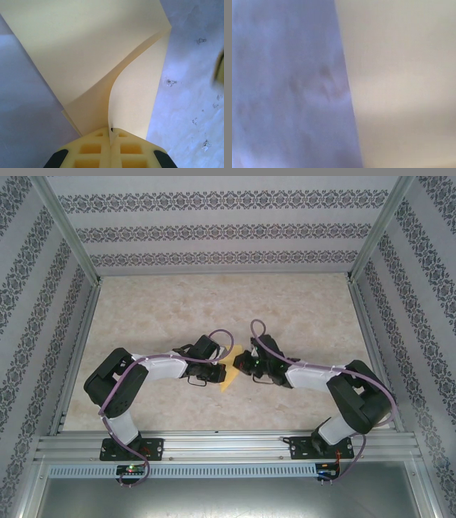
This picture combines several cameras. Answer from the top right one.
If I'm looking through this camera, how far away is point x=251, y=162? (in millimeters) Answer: 277mm, roughly.
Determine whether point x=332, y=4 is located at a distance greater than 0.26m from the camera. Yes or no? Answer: No.
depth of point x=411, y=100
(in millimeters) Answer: Depth: 141mm.
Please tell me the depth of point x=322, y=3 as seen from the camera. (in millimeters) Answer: It's 191mm away.
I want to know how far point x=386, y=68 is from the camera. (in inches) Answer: The camera is 6.0in from point x=386, y=68.
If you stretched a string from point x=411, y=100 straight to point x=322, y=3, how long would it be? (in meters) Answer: They're about 0.085m apart.
